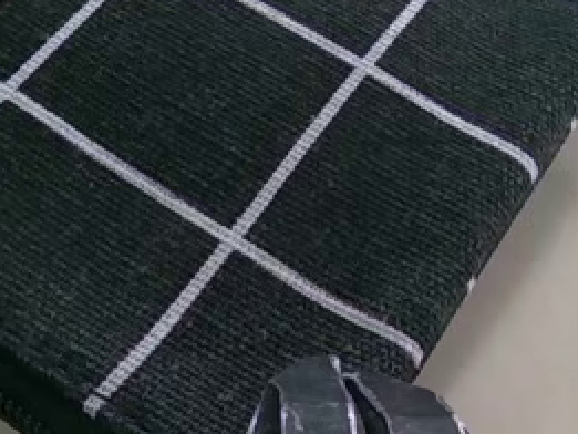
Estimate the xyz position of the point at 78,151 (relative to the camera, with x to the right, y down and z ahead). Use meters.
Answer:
(-0.029, -0.009, 0.124)

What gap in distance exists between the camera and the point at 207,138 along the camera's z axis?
0.13 metres

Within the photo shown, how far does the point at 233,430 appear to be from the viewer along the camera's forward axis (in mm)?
104

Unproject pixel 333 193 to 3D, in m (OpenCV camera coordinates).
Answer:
(0.006, -0.003, 0.129)

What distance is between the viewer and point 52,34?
5.24 inches

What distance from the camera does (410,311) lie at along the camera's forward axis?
121 millimetres

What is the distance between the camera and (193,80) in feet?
0.43

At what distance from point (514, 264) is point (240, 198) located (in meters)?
0.04

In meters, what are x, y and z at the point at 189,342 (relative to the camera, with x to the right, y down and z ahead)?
(-0.013, 0.016, 0.112)

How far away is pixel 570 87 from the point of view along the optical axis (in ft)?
0.49

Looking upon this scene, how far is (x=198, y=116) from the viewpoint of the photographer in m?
0.13

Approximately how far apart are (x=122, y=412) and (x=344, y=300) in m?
0.03

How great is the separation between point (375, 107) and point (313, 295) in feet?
0.12

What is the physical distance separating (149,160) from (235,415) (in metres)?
0.04

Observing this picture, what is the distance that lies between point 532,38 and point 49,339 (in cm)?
9.5

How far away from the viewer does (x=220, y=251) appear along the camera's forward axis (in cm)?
12.1

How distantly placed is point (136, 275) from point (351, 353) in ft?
0.10

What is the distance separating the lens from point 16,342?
11.0 cm
